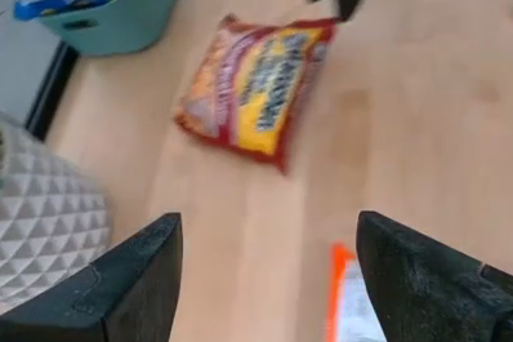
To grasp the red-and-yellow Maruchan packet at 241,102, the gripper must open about 9.4 centimetres.
